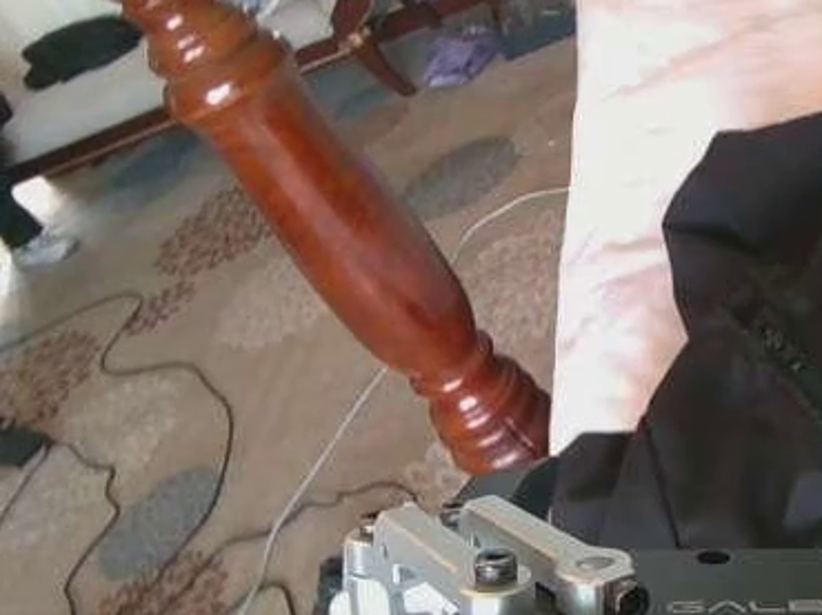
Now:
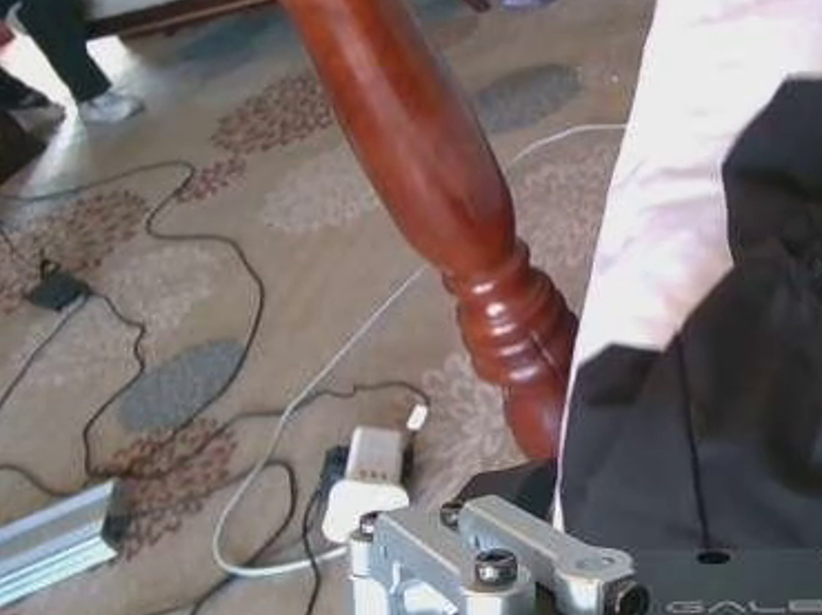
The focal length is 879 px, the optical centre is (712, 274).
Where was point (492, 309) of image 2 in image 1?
[463, 404]
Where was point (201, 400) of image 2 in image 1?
[183, 534]
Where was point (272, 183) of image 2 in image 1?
[223, 300]
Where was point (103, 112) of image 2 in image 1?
[38, 255]
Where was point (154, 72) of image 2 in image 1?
[85, 206]
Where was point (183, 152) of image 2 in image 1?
[127, 283]
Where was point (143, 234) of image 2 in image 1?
[98, 373]
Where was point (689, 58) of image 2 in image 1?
[617, 130]
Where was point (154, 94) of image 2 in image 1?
[89, 228]
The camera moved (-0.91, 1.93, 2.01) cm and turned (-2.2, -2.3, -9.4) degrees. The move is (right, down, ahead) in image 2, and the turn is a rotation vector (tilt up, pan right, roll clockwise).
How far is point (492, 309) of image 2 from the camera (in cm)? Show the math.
Same point in image 1: (463, 404)
Lens distortion: small
Corrected for the turn = (463, 404) rotated by (2.2, 2.3, 9.4) degrees = (487, 330)
Disparity in y = 330 − 309 = 21 px
Pixels from centre = 330 − 274 = 56 px
Depth = (focal length × move down − pixels from centre × move ahead) / disparity = (879 × 1.93 − 56 × 2.01) / 21 = (1696.47 − 112.56) / 21 = 1583.91 / 21 = 75.4 cm
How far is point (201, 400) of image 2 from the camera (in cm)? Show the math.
Same point in image 1: (183, 534)
Lens distortion: small
Corrected for the turn = (183, 534) rotated by (2.2, 2.3, 9.4) degrees = (203, 408)
Disparity in y = 408 − 400 = 8 px, too small to triangulate
Estimated depth ≈ 162.7 cm
